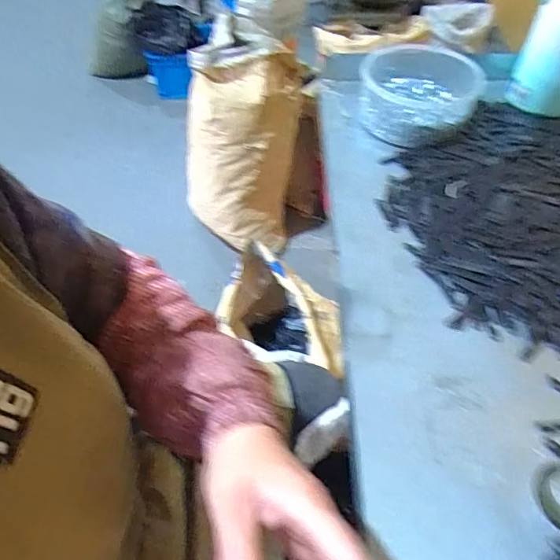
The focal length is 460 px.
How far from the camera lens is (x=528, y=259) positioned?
450 millimetres

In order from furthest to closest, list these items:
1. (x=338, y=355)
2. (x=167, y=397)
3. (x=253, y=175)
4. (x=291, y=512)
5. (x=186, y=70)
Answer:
1. (x=186, y=70)
2. (x=253, y=175)
3. (x=338, y=355)
4. (x=167, y=397)
5. (x=291, y=512)

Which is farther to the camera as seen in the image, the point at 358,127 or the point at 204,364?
the point at 358,127

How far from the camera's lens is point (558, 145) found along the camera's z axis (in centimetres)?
58.0

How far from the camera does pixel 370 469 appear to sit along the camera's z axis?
34.7cm

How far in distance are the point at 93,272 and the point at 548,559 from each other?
37.7 centimetres

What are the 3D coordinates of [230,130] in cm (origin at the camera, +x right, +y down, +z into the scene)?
(-14.0, -41.9, 127.5)

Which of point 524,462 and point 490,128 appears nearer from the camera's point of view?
point 524,462

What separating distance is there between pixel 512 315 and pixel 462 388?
95mm

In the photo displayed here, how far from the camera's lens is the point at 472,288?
0.44 metres

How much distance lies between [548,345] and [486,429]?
0.355 feet

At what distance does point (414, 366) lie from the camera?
39.6 cm

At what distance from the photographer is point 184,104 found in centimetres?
215.5

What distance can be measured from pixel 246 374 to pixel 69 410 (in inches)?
4.81

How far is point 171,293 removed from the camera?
405 mm

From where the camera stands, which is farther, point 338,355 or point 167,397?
point 338,355

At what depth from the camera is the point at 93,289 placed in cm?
34.8

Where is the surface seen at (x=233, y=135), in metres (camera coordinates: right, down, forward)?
(-0.132, -0.407, 1.286)

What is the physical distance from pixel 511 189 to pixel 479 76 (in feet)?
0.89

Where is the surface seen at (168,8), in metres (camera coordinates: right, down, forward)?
(-0.507, -1.238, 2.077)

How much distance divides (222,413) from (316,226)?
4.721 feet

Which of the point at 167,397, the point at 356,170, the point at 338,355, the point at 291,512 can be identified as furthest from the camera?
the point at 338,355

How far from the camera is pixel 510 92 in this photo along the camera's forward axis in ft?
2.16
